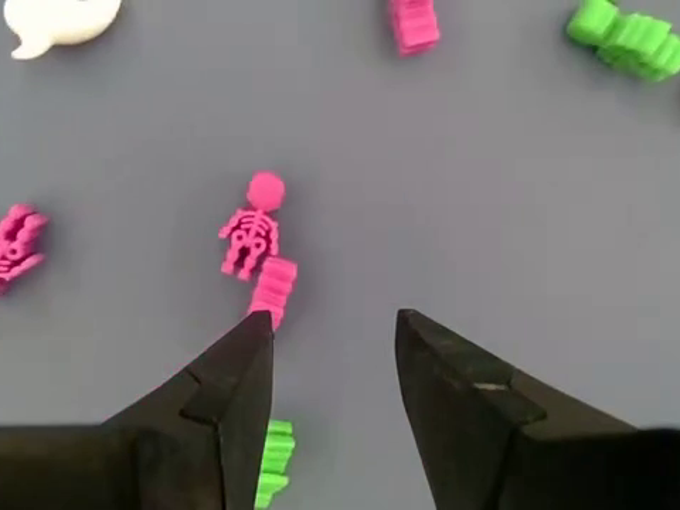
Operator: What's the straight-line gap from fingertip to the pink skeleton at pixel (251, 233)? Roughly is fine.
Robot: ~51 millimeters.
